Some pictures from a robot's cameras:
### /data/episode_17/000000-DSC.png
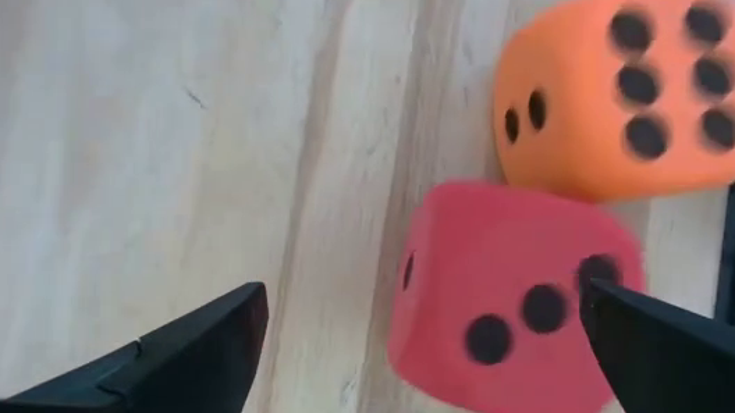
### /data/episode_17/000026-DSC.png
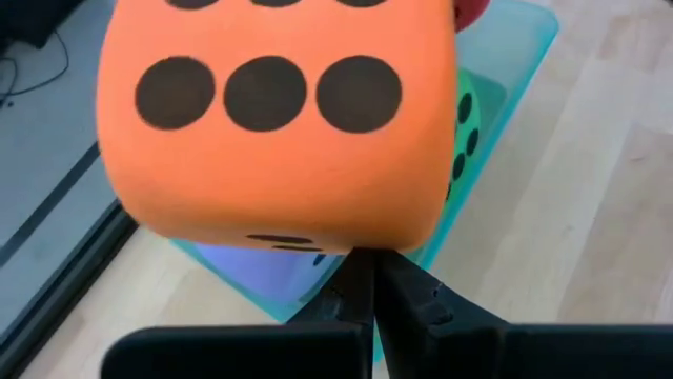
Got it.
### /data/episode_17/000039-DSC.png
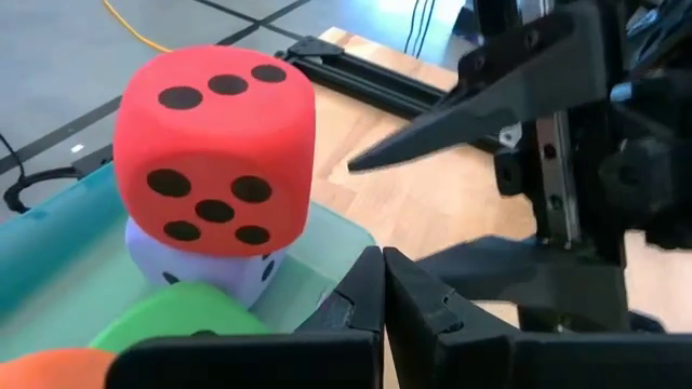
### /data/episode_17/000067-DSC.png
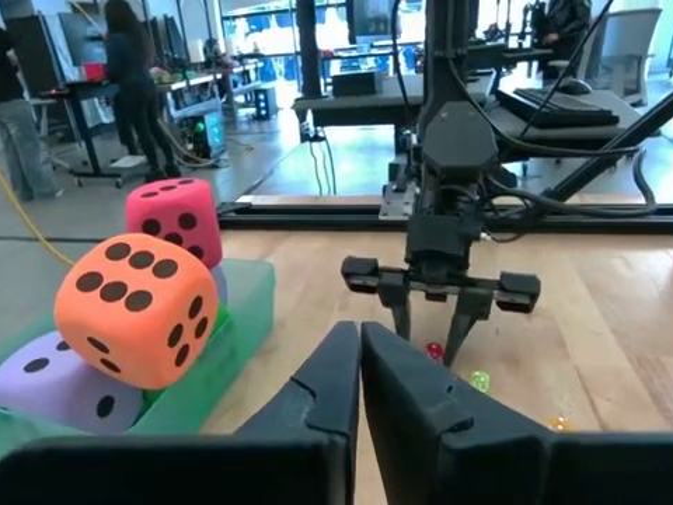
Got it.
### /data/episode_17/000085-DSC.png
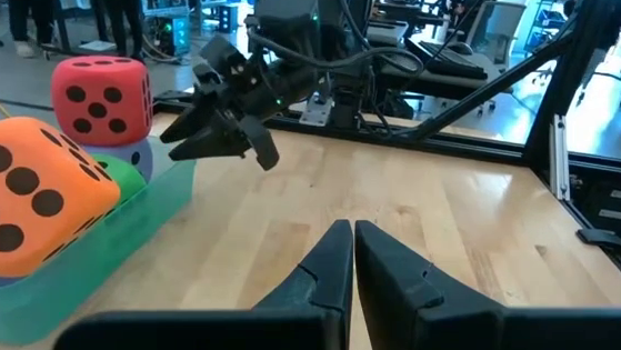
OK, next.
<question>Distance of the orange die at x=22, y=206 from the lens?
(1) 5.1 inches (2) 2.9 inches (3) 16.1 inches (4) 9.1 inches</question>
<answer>(4)</answer>
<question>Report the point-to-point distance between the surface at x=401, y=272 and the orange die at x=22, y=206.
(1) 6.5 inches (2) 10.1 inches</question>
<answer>(2)</answer>
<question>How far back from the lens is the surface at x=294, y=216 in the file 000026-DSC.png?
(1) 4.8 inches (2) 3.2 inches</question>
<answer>(2)</answer>
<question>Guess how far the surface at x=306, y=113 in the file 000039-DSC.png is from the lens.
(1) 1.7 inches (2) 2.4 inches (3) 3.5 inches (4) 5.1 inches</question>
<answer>(4)</answer>
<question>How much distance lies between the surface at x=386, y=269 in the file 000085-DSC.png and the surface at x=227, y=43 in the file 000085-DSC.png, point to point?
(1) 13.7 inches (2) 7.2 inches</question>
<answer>(1)</answer>
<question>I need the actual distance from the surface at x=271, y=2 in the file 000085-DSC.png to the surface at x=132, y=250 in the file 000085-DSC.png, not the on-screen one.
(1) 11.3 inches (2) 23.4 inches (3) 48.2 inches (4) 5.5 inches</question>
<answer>(1)</answer>
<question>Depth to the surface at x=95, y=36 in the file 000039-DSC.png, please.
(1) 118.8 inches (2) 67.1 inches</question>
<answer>(2)</answer>
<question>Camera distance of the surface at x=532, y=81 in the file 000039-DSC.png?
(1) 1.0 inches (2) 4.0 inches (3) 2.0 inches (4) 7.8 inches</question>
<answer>(2)</answer>
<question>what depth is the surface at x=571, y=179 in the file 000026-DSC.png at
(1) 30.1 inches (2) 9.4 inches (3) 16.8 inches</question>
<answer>(2)</answer>
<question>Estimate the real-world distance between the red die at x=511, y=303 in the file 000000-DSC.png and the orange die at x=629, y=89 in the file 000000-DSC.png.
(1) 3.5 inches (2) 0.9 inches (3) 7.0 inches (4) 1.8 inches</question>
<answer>(1)</answer>
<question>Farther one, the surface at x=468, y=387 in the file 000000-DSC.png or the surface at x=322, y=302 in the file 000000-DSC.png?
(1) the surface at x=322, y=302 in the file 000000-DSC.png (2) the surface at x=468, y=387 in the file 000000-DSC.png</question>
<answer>(1)</answer>
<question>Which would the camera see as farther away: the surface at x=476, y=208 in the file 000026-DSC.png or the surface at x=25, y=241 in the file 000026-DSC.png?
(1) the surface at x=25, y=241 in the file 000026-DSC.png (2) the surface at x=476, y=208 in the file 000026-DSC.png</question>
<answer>(1)</answer>
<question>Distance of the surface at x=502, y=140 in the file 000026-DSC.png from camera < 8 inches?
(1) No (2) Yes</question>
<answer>(1)</answer>
